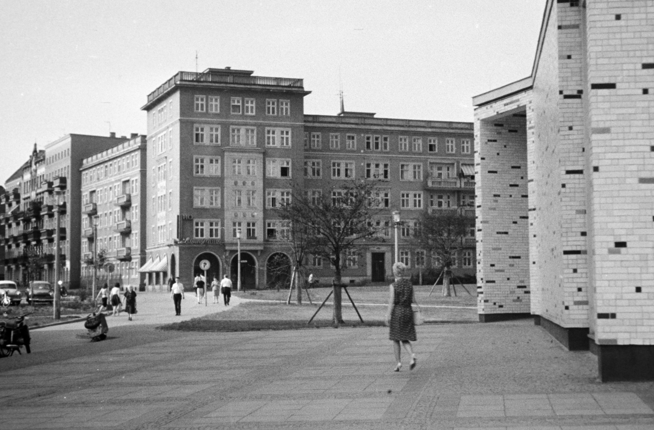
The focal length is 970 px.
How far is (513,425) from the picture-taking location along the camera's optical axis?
33.5 feet

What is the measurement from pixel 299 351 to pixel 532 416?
10.8 m

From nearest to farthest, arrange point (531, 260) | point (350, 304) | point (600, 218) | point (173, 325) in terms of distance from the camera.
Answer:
point (600, 218)
point (531, 260)
point (173, 325)
point (350, 304)

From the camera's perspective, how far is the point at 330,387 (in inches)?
559

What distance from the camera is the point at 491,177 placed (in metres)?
29.7

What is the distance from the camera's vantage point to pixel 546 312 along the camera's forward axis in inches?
929

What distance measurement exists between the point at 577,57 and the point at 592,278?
6457 millimetres

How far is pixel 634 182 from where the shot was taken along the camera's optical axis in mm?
13388

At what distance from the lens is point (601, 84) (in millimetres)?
13601

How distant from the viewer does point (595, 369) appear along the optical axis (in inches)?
598

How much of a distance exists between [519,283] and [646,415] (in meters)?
19.6

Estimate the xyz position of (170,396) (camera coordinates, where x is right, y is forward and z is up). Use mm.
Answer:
(-2271, 14154, -2632)

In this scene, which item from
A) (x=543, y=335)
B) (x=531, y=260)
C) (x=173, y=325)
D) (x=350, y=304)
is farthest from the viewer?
(x=350, y=304)

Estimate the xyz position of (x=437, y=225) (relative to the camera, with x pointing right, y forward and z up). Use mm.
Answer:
(8147, 70890, -750)

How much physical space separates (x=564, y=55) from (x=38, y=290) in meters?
57.9

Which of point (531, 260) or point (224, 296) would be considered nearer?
point (531, 260)

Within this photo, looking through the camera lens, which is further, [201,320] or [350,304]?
[350,304]

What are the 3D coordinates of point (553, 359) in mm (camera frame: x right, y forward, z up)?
(4037, 17156, -2563)

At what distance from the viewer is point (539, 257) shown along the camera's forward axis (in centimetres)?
2533

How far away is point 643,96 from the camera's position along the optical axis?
13472 mm

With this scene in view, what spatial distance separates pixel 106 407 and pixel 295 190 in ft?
140

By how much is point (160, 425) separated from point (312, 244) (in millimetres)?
23356
